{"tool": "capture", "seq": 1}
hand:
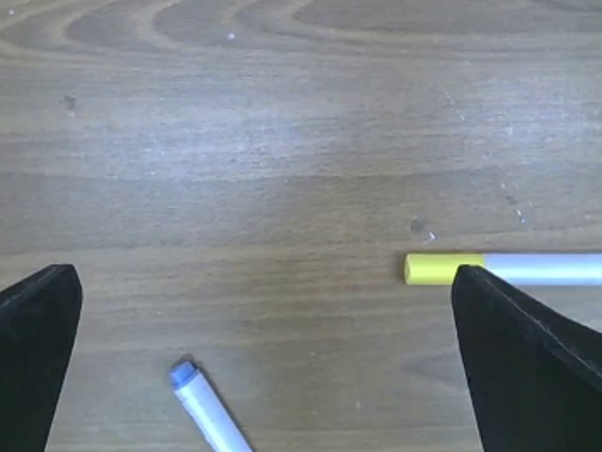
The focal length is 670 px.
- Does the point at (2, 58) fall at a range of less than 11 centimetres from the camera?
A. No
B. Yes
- A
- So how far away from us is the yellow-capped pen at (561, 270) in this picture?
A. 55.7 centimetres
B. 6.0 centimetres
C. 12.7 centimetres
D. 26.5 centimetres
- D
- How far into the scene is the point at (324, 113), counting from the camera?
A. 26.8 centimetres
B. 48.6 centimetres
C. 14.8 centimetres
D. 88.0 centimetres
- A
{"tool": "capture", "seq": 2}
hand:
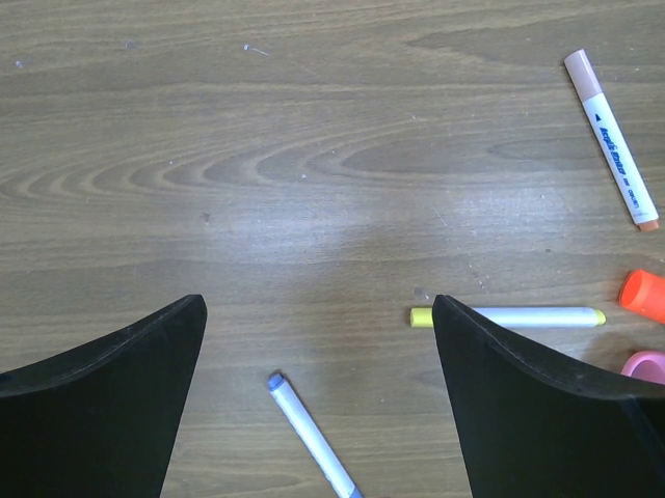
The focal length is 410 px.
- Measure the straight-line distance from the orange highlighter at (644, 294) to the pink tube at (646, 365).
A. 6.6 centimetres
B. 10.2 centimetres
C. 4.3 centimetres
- C
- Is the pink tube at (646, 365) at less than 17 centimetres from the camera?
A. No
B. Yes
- A
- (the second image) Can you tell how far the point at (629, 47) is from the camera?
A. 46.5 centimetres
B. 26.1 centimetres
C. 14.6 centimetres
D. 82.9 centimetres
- B
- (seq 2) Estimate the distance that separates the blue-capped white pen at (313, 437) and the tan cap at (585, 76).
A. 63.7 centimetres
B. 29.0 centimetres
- B
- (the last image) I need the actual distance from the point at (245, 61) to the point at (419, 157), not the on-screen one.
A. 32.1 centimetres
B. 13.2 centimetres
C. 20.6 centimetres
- B
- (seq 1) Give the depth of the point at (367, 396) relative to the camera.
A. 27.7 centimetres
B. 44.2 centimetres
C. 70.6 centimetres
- A
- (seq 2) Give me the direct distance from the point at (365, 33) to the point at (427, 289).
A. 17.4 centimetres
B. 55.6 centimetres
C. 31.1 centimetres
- A
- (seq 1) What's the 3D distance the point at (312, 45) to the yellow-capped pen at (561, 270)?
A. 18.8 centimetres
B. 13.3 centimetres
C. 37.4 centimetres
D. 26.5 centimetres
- B
